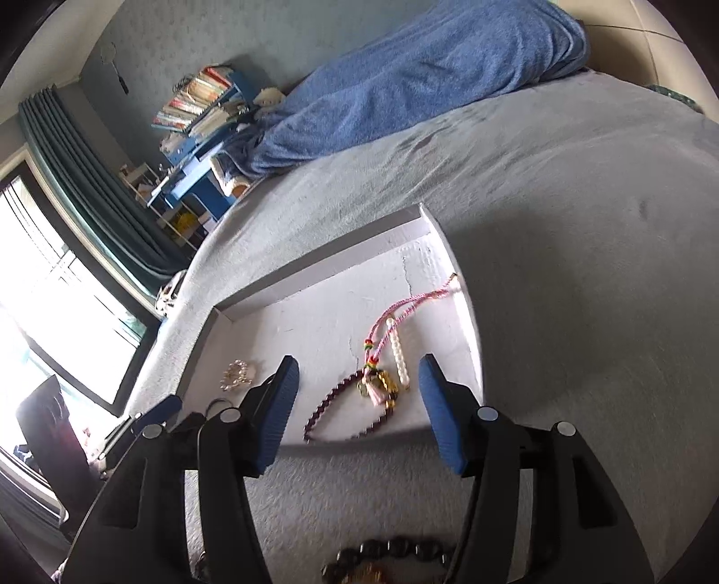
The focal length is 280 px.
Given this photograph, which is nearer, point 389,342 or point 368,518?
point 368,518

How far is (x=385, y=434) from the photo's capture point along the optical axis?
152mm

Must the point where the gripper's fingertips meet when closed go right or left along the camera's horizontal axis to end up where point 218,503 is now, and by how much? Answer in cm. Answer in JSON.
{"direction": "left", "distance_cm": 3.2}

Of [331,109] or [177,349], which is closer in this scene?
[177,349]

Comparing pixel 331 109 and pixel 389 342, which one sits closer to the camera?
pixel 389 342

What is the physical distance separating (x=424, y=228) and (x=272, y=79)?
5.477 feet

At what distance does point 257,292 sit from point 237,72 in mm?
1674

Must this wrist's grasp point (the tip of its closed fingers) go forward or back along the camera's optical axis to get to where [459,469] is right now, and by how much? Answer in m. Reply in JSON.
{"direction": "back", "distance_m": 0.064}

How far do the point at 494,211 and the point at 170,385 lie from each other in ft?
1.58

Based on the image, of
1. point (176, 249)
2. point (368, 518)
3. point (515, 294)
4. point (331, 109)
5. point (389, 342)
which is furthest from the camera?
point (176, 249)

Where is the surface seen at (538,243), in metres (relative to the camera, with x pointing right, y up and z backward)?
(0.147, 0.042, -0.186)

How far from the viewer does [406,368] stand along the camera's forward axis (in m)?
0.18

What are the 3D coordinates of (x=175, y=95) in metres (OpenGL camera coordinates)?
(-1.128, 1.251, -1.105)

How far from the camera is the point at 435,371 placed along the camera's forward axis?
0.339ft

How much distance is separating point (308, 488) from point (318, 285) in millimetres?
203

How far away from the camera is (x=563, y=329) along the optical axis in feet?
0.44

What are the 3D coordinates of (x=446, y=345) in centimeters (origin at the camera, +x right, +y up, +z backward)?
(5.9, -3.3, -17.3)

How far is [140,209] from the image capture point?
153.8 cm

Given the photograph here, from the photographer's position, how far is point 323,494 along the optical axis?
0.463 ft

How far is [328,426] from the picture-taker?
0.18m

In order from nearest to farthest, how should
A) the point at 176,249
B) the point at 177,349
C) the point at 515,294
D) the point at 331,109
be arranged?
the point at 515,294
the point at 177,349
the point at 331,109
the point at 176,249

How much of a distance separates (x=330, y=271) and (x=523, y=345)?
7.94 inches

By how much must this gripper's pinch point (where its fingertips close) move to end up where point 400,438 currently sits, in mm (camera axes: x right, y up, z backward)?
(25, -48, -17)

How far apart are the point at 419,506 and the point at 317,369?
0.440ft

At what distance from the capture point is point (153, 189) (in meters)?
1.61

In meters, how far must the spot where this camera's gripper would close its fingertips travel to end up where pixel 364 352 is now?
0.08

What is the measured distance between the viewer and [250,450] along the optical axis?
0.217 ft
